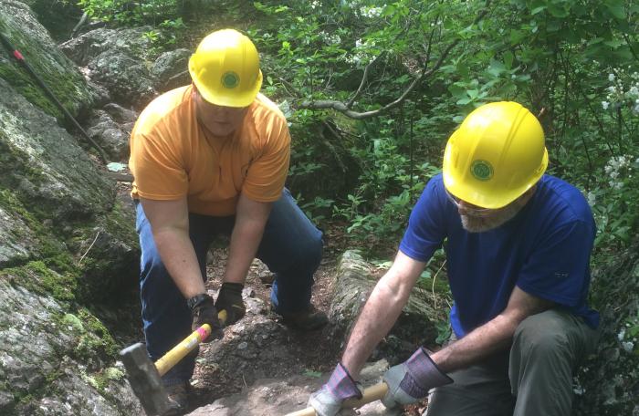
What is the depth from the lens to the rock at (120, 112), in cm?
606.6
